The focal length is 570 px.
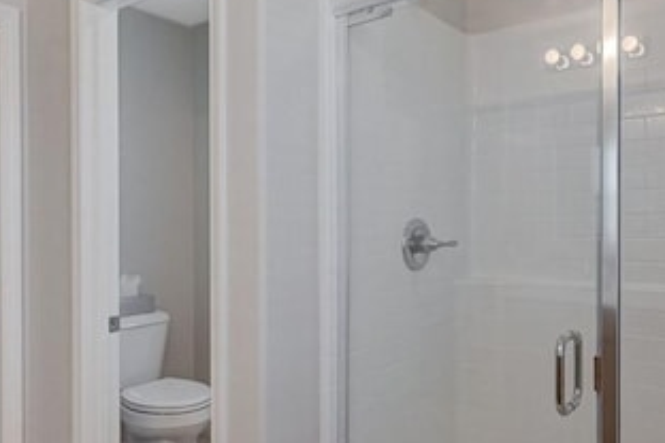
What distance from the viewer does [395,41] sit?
5.97 feet

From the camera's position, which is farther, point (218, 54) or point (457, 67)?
point (457, 67)

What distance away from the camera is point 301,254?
1566mm

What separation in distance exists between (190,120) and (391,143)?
210 centimetres

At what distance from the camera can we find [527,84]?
1980 millimetres

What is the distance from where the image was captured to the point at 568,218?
5.86ft

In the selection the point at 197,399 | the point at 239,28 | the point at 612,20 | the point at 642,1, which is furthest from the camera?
the point at 197,399

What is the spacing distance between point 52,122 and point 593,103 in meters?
1.87

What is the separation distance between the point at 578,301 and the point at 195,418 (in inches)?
66.4

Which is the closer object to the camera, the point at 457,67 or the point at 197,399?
the point at 457,67

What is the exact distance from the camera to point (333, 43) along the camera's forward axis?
1638mm

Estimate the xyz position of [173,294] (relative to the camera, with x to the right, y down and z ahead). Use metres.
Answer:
(-0.91, 0.43, 3.49)

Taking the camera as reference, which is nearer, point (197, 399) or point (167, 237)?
point (197, 399)

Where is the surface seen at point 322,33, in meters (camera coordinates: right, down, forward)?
(-0.02, -0.53, 1.61)

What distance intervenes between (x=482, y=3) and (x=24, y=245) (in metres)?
1.95

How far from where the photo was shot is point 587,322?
1.63m

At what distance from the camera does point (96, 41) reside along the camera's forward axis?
2042 millimetres

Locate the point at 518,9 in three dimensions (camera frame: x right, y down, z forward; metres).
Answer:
(0.68, -0.76, 2.00)

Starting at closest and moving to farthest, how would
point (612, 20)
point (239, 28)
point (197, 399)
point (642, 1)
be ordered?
1. point (612, 20)
2. point (239, 28)
3. point (642, 1)
4. point (197, 399)

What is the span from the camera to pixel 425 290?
6.56 ft

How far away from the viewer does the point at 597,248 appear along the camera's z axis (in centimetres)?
133

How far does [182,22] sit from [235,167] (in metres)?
2.42

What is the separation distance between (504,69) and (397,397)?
1.22m
